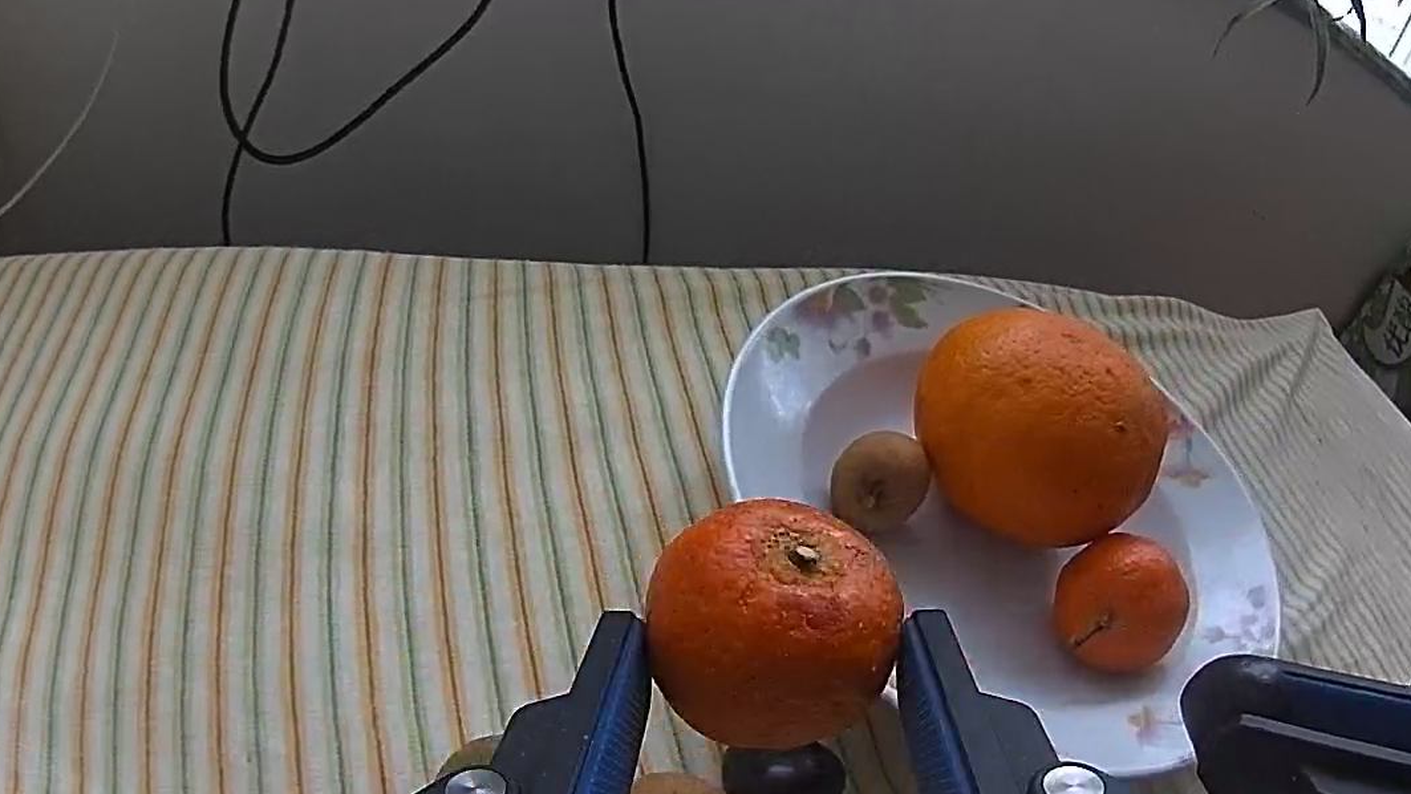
### If a printer prints this photo starting from its bottom edge, which of the tangerine near 771,622 or the kiwi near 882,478 gets printed first?
the tangerine

### Would it be correct to say the kiwi sits farther from the lens than the tangerine near 771,622?
yes

